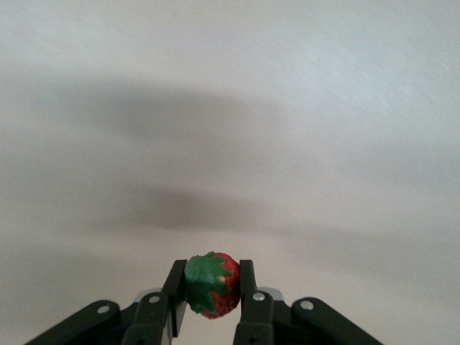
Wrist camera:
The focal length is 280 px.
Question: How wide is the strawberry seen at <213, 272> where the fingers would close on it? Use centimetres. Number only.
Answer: 2.6

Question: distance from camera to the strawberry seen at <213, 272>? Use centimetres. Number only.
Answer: 13.6

